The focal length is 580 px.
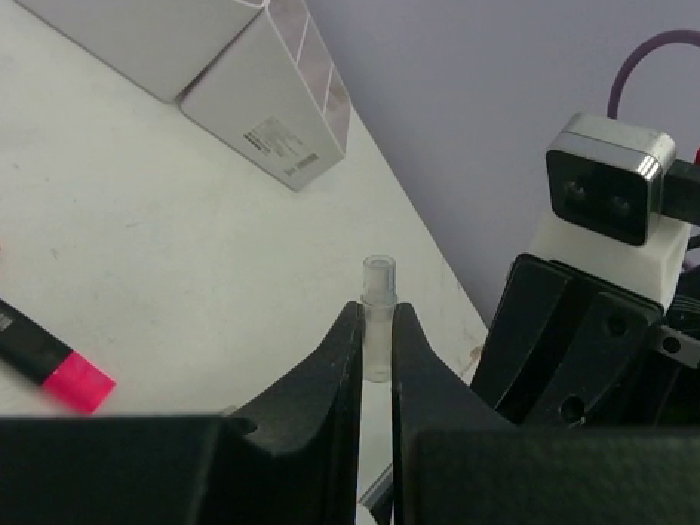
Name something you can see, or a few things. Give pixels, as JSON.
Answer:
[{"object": "short clear pen cap", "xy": [378, 286]}]

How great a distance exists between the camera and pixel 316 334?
0.400ft

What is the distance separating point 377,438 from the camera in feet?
1.696

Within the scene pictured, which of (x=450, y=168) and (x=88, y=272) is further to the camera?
(x=450, y=168)

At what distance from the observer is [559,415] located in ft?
0.642

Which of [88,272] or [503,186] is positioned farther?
[503,186]

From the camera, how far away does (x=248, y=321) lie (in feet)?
1.578

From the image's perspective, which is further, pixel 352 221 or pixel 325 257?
pixel 352 221

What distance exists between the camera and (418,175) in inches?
31.44

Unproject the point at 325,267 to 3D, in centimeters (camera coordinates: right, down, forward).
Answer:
(-2.3, 0.5, 58.0)

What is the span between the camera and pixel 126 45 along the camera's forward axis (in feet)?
1.586

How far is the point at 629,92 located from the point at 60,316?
2.007 ft

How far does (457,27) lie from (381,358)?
2.220ft

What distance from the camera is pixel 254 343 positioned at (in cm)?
47.5

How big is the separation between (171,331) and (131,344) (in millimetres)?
32

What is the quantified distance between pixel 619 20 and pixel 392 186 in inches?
13.08

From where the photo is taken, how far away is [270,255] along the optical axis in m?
0.535

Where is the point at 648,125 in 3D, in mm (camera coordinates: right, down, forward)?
(346, -159, 634)
